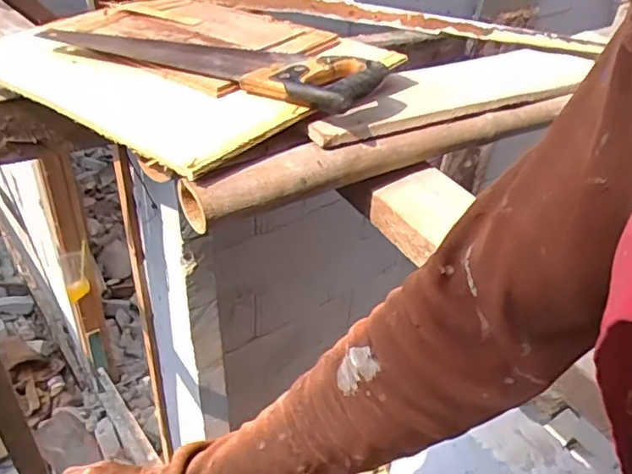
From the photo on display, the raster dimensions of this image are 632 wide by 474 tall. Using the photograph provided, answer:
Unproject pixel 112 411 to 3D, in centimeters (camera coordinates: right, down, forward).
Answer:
(-92.5, 79.2, 260.5)

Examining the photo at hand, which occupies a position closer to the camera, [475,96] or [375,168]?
[375,168]

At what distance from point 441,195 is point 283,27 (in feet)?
1.139

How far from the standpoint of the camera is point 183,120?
29.83 inches

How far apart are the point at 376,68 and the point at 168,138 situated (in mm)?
315

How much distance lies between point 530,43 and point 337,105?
21.10 inches

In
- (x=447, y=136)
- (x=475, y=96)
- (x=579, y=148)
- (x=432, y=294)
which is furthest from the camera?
(x=475, y=96)

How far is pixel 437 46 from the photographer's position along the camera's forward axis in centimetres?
130.8

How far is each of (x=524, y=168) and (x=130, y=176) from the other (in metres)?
1.064

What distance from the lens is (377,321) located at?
35.3 centimetres

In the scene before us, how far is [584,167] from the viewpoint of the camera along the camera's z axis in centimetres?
25.3

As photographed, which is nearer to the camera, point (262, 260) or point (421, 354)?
point (421, 354)

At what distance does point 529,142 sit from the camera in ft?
2.751

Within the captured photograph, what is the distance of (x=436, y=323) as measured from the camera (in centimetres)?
32.6

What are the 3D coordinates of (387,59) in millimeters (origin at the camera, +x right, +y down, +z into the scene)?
(93, -232, 752)

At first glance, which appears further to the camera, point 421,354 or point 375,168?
point 375,168

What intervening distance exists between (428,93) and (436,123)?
204 millimetres

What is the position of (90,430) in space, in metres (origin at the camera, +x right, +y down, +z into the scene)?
(-1.003, 0.859, 2.552)

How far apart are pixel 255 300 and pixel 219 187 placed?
43.54 inches

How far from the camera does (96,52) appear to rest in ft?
2.514

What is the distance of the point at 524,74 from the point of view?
1.014 meters

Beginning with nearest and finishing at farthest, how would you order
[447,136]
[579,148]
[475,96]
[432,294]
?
[579,148] < [432,294] < [447,136] < [475,96]

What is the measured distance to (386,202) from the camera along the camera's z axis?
70.2cm
